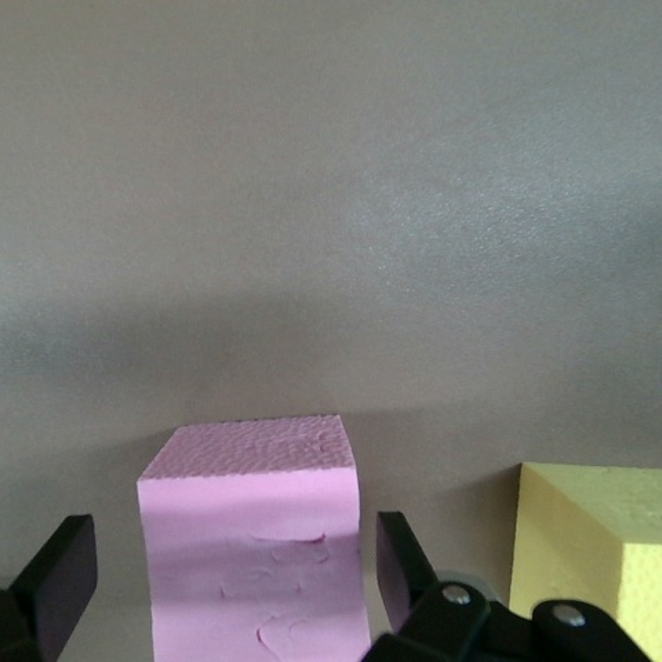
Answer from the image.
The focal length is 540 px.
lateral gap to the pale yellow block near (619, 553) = Right 10 centimetres
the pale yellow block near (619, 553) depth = 14 centimetres
